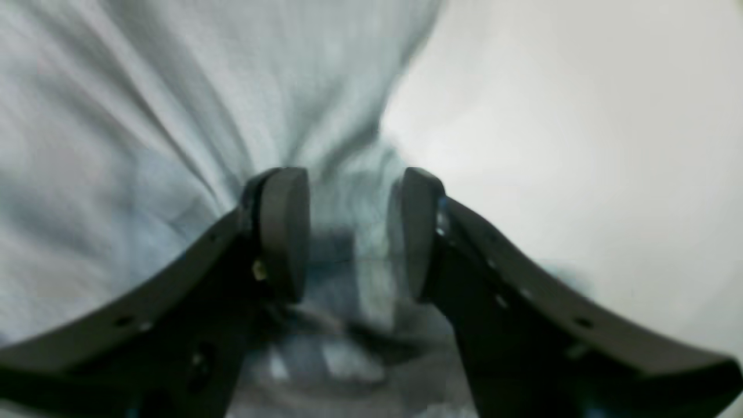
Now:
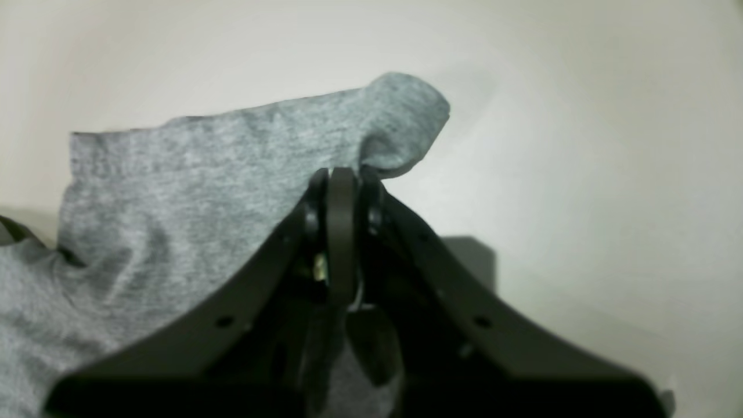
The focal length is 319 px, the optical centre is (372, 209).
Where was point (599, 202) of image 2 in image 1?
out of view
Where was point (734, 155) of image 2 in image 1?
out of view
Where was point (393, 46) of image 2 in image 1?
out of view
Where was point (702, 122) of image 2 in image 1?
out of view
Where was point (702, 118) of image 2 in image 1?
out of view
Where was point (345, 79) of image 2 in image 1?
out of view
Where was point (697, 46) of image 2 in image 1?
out of view
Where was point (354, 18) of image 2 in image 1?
out of view
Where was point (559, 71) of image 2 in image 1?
out of view
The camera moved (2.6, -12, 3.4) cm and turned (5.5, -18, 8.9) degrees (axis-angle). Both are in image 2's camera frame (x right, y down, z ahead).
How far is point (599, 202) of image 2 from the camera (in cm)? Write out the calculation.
In image 1: out of view, so can't triangulate
Depth by eye ≈ 9.9 cm
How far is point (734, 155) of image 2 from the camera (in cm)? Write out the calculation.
In image 1: out of view, so can't triangulate
Depth by eye ≈ 9.2 cm
